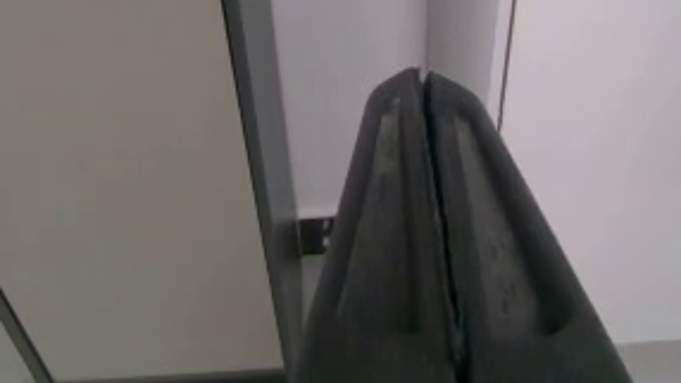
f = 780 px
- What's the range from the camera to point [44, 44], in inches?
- Around 19.1in.
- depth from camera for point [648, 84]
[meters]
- Point [648, 84] sits about 0.538m away.
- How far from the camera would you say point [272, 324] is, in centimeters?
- 72.1cm.
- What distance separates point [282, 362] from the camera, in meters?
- It's 0.764m away.
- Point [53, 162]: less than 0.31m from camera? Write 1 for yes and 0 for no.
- 0
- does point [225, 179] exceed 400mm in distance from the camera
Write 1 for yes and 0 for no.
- 1
